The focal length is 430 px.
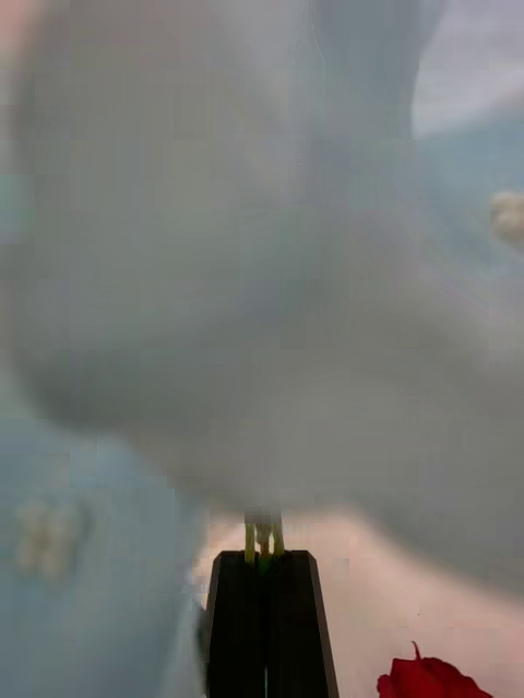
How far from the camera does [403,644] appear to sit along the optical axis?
1.092 feet

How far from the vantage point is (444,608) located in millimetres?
333

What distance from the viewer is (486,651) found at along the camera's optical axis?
296mm

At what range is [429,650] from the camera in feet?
1.041

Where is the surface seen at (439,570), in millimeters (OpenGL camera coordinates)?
(154, -186, -358)

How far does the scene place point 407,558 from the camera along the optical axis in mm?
383

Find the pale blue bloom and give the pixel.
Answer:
[218,273]

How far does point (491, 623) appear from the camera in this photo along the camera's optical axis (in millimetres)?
306

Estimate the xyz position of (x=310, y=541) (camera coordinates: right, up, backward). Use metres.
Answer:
(0.059, -0.210, -0.469)

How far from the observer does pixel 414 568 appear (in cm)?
37.2

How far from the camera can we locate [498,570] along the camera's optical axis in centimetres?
33.0

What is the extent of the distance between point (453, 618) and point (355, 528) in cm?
13.0
